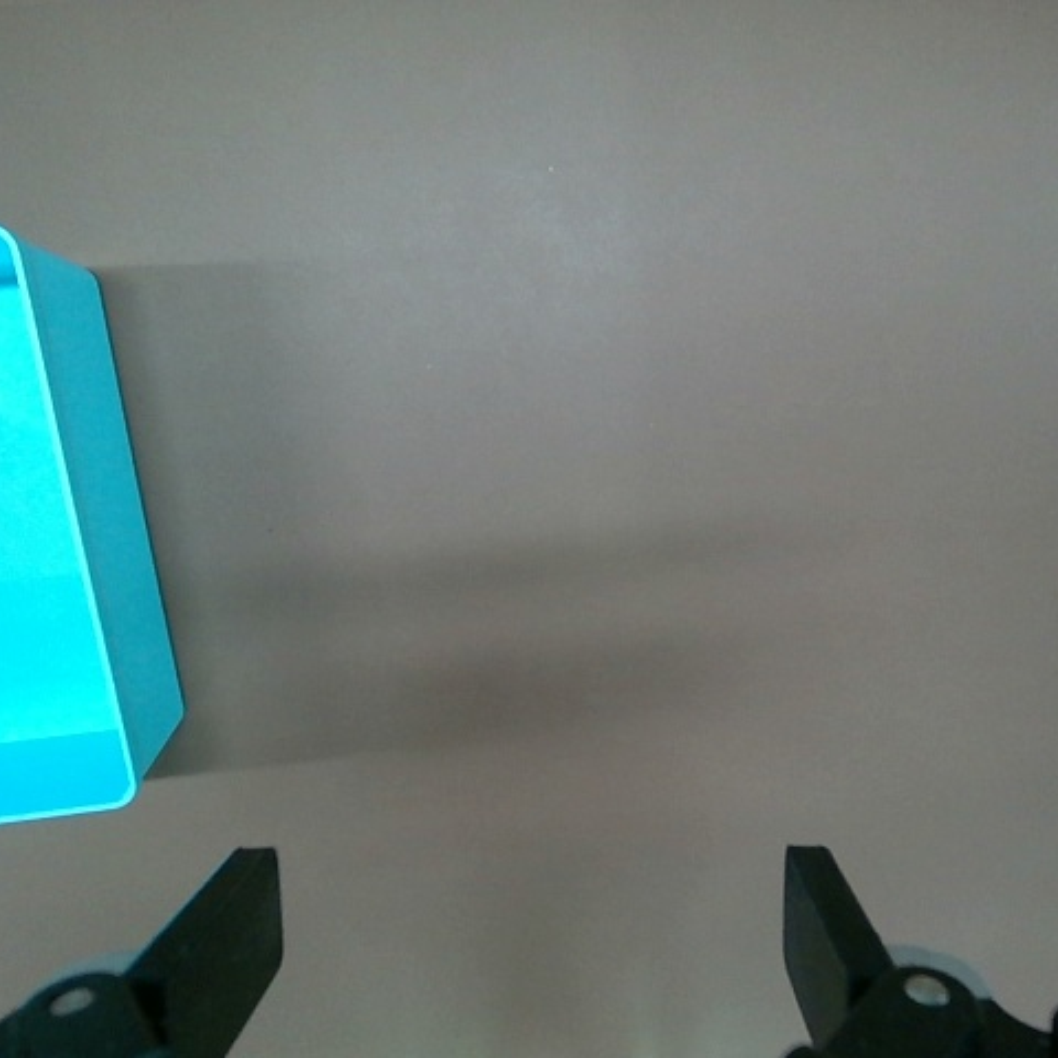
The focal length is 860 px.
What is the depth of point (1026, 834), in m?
0.657
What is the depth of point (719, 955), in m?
0.657
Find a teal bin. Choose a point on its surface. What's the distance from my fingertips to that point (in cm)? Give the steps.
Where the fingertips would meet: pixel (535, 861), depth ~ 16.4 cm
Teal bin: pixel (25, 662), depth ~ 56.8 cm
Ahead = object depth - fingertip depth = 56.8 - 16.4 = 40.4 cm
Right of the fingertips ~ -36.7 cm
Down from the fingertips ~ 2.1 cm
Straight-line distance = sqrt(ahead**2 + right**2 + down**2) = sqrt(40.4**2 + (-36.7)**2 + 2.1**2) = 54.6 cm
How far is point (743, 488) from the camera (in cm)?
58.2
